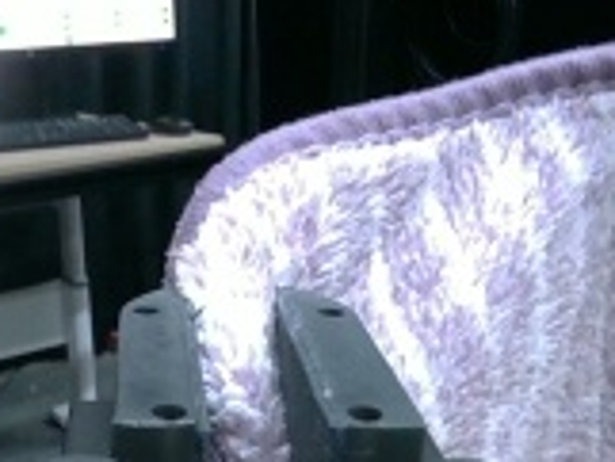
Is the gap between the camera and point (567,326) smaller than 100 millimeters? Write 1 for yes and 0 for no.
0
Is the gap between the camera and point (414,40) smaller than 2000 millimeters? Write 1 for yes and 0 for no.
1
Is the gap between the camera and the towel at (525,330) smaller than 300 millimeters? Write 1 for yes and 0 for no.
1
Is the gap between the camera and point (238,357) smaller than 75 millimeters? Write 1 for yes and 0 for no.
0
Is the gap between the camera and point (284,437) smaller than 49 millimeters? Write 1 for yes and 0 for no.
0
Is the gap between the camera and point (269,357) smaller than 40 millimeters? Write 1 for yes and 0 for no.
0
